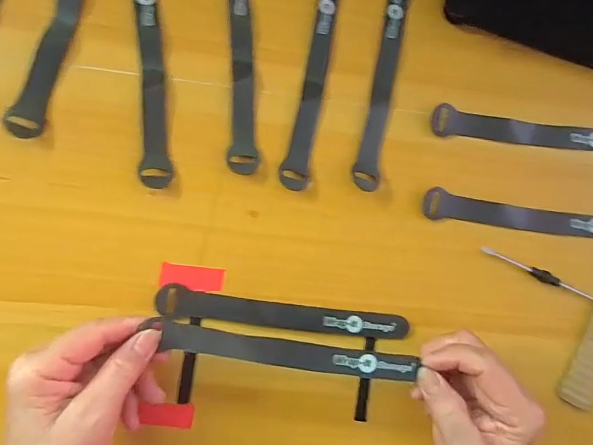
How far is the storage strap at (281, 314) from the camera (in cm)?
33.5
